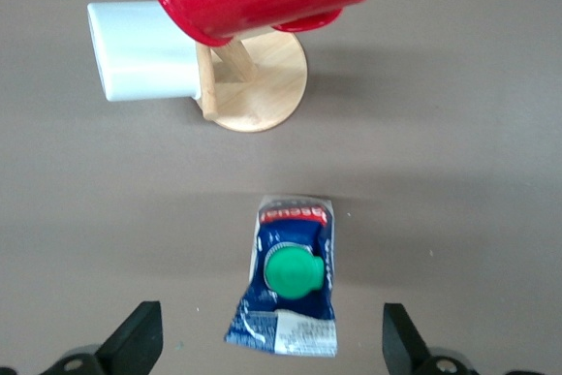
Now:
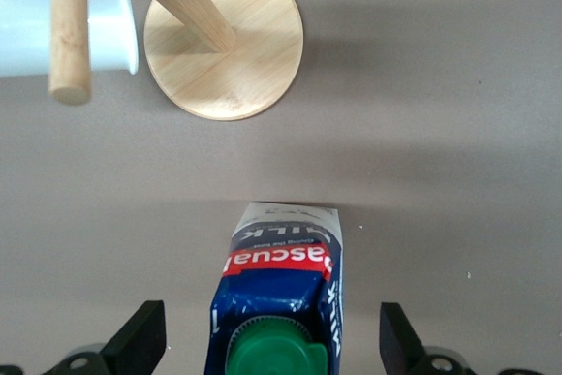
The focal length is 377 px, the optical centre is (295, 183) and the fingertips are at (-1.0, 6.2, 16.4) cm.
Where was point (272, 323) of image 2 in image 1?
[291, 246]
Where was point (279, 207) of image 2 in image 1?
[288, 196]
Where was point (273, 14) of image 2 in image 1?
[285, 54]
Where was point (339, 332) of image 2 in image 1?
[331, 276]
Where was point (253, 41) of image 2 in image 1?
[270, 74]
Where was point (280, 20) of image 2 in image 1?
[290, 59]
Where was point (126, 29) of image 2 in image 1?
[197, 73]
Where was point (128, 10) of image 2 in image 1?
[196, 60]
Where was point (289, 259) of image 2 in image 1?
[301, 214]
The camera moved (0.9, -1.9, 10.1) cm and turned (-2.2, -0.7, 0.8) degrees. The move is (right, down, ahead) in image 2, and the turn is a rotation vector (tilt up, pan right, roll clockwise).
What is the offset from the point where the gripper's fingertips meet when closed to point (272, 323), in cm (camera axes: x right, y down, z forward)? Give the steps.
In image 1: (291, 246)
Lens distortion: small
Corrected for the turn = (291, 246) rotated by (2.2, 0.7, -0.8) degrees = (296, 231)
Disparity in y = 231 - 323 = -92 px
Pixels from centre = 231 - 183 = 48 px
Depth = (focal length * move down - pixels from centre * move ahead) / disparity = (377 * (-1.9) - 48 * 10.1) / (-92) = (-716.3 - 484.8) / (-92) = -1201.1 / (-92) = 13.1 cm
Right of the camera = (x - centre x) * depth / focal length = (272 - 295) * 13.1 / 377 = -0.8 cm
Down from the camera = (y - centre y) * depth / focal length = (323 - 183) * 13.1 / 377 = 4.9 cm
From the fingertips = (right, down, depth) - fingertips = (-0.8, 4.9, 13.1) - (-1.0, 6.2, 16.4) = (0.2, -1.3, -3.3) cm
If I closed now, would that point be between the fingertips? maybe
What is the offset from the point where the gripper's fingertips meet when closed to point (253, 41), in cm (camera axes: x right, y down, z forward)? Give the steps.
In image 1: (270, 74)
Lens distortion: small
Corrected for the turn = (270, 74) rotated by (2.2, 0.7, -0.8) degrees = (273, 59)
Disparity in x = 273 - 253 = 20 px
Pixels from centre = 273 - 295 = -22 px
Depth = (focal length * move right - pixels from centre * move ahead) / disparity = (377 * 0.9 - (-22) * 10.1) / 20 = (339.3 - (-222.2)) / 20 = 561.5 / 20 = 28.1 cm
Right of the camera = (x - centre x) * depth / focal length = (253 - 295) * 28.1 / 377 = -3.1 cm
Down from the camera = (y - centre y) * depth / focal length = (41 - 183) * 28.1 / 377 = -10.6 cm
From the fingertips = (right, down, depth) - fingertips = (-3.1, -10.6, 28.1) - (-1.0, 6.2, 16.4) = (-2.1, -16.8, 11.7) cm
If I closed now, would that point be between the fingertips? no
